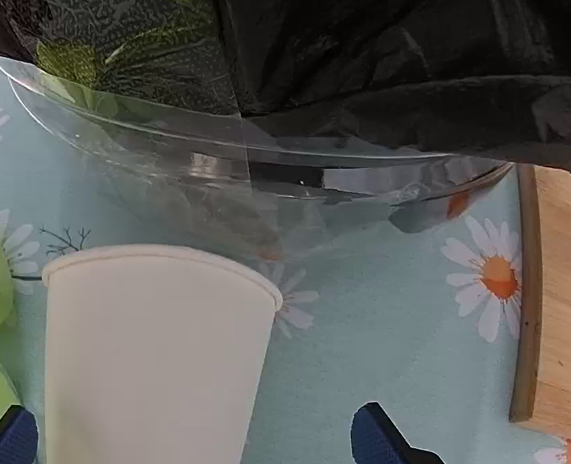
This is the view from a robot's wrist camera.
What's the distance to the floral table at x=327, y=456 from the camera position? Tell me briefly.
Close to 0.145 m.
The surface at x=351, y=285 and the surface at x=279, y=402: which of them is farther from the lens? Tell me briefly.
The surface at x=351, y=285 is further away.
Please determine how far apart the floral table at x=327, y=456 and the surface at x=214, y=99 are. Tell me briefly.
About 0.133 m, straight-line.
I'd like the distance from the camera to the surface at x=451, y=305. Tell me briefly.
0.179 m, roughly.
